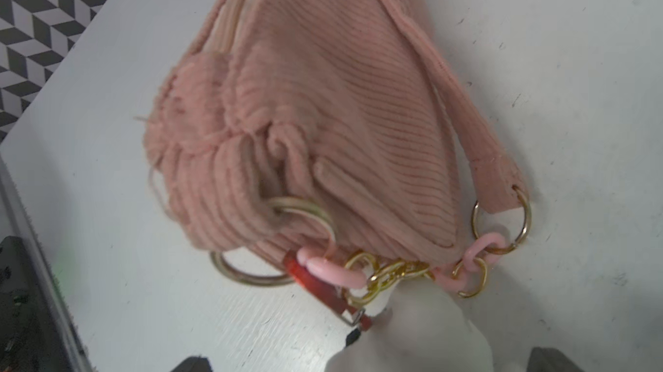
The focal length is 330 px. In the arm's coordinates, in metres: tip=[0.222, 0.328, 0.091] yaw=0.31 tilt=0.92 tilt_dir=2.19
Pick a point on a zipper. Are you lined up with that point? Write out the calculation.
Zipper: at (221, 38)
Where the gripper would land, going straight down: (403, 348)
Error right in the image ≈ -0.022 m
Error up in the image ≈ 0.082 m
Image right, in the arm's axes = (cos(yaw), sin(yaw)) = (cos(0.31), sin(0.31)) = (0.952, 0.305)
Image up, in the arm's axes = (-sin(yaw), cos(yaw)) = (-0.305, 0.952)
Move = error right × image right + error up × image up = -0.022 × (0.952, 0.305) + 0.082 × (-0.305, 0.952) = (-0.046, 0.071) m
Goal = tip + move = (0.222, 0.328) + (-0.046, 0.071) = (0.176, 0.399) m
Distance to move = √((-0.046)² + 0.071²) = 0.085 m
Lined up (within 0.02 m)? 0.085 ≥ 0.02, so no
